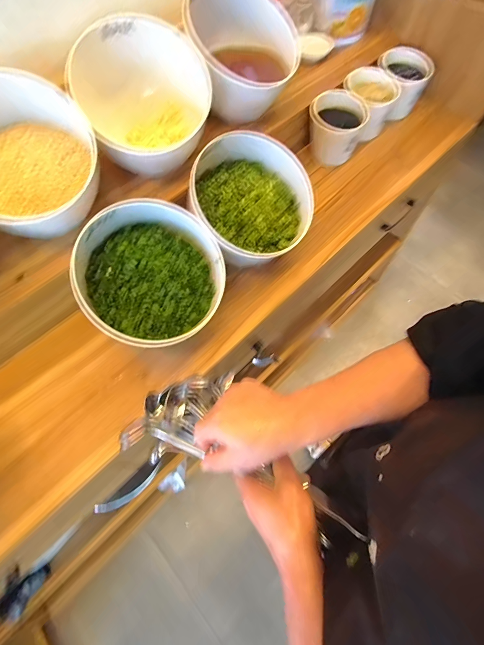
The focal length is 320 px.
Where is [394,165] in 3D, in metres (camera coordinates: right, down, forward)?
(0.353, -0.364, 0.731)

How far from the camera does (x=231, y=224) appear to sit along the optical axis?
54.4 cm

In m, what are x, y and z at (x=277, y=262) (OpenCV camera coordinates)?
(0.066, -0.113, 0.591)

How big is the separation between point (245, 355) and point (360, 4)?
31.89 inches

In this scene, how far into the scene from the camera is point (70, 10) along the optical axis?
56.7 cm

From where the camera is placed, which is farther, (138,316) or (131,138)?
(131,138)

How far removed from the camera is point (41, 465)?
0.478 m

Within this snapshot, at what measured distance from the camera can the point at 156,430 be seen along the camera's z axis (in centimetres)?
34.7

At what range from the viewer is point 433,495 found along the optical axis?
0.574 ft

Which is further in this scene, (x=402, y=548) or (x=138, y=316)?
(x=138, y=316)

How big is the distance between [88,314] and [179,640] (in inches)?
47.38

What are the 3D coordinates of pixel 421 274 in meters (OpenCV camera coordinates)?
(0.882, -0.234, 1.550)

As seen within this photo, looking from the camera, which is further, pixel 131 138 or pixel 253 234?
pixel 131 138

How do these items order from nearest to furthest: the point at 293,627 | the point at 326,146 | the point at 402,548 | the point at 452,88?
the point at 402,548 → the point at 293,627 → the point at 326,146 → the point at 452,88

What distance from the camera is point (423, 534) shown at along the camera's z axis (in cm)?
16.7

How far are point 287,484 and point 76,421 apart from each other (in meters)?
0.363

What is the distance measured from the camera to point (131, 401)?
53.0 centimetres

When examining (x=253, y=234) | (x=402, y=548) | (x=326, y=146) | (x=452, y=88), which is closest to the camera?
(x=402, y=548)

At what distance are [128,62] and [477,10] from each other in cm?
82.6

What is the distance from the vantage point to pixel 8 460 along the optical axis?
1.621ft

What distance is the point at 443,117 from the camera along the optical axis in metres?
1.141

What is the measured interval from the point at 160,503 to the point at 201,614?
14.05 inches

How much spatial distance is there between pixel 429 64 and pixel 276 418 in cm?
90.4
